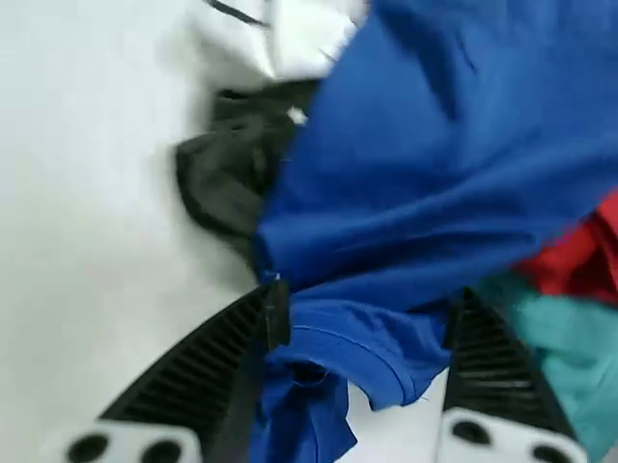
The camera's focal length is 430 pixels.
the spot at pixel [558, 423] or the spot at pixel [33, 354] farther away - the spot at pixel [33, 354]
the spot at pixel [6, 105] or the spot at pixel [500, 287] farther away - the spot at pixel [6, 105]
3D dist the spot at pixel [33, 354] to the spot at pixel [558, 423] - 13 inches
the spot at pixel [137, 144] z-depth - 12 inches
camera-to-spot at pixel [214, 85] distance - 11 inches
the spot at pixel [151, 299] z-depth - 12 inches
